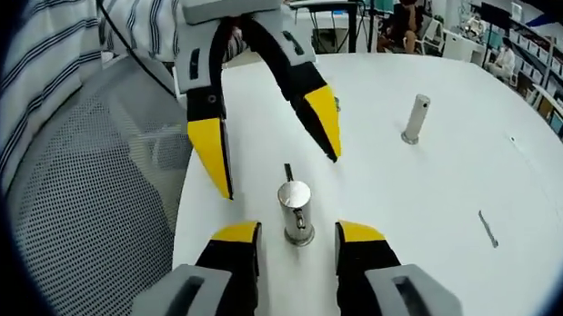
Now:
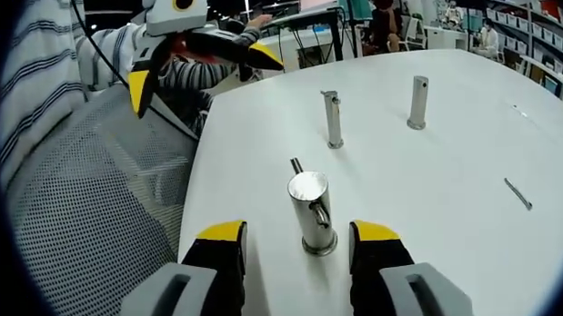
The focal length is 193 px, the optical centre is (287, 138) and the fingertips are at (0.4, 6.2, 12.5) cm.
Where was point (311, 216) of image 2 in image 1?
[293, 217]
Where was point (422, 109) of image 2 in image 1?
[418, 126]
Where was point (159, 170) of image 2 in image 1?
[158, 135]
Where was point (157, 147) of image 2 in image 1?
[157, 113]
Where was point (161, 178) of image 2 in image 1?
[159, 142]
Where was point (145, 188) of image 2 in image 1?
[144, 151]
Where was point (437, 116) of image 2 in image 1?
[432, 134]
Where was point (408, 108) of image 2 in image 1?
[405, 122]
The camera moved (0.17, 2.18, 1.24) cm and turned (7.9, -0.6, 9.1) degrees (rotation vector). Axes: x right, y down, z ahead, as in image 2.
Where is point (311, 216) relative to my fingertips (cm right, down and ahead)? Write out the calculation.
Same point in image 1: (293, 217)
Lens distortion: small
With the camera's turn undone = (293, 217) rotated by (-7.9, 0.6, -9.1) degrees = (311, 248)
Shift in y = 248 - 216 = 32 px
Pixels from centre = 248 - 138 = 110 px
Depth = (focal length * move down - pixels from centre * move ahead) / shift = (193 * 2.18 - 110 * 1.24) / 32 = (420.74 - 136.4) / 32 = 284.34 / 32 = 8.9 cm
Right of the camera ~ 1.2 cm
Down from the camera ~ 3.8 cm
Offset = (right, down, depth) - fingertips = (1.2, 3.8, 8.9) - (0.4, 6.2, 12.5) = (0.8, -2.4, -3.6) cm
Between the fingers? no
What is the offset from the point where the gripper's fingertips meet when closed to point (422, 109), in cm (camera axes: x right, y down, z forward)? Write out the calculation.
Same point in image 1: (418, 126)
Lens distortion: large, but it has little effect on this depth
With the camera's turn undone = (418, 126) rotated by (-7.9, 0.6, -9.1) degrees = (419, 132)
Shift in y = 132 - 109 = 23 px
Pixels from centre = 132 - 138 = -6 px
Depth = (focal length * move down - pixels from centre * move ahead) / shift = (193 * 2.18 - (-6) * 1.24) / 23 = (420.74 - (-7.44)) / 23 = 428.18 / 23 = 18.6 cm
Right of the camera ~ 15.9 cm
Down from the camera ~ -3.5 cm
Offset = (right, down, depth) - fingertips = (15.9, -3.5, 18.6) - (0.4, 6.2, 12.5) = (15.5, -9.7, 6.1) cm
Between the fingers? no
